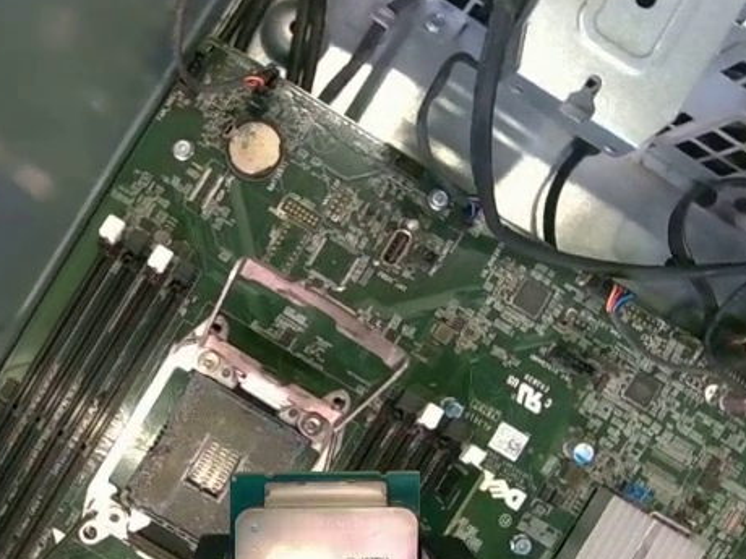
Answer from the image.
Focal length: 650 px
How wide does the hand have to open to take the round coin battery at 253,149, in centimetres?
2.0 cm
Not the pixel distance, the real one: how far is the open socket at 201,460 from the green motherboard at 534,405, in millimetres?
134 mm
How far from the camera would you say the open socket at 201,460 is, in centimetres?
25.0 cm
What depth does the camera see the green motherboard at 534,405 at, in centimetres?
25.6 cm
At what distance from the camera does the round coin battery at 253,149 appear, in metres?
0.245 m
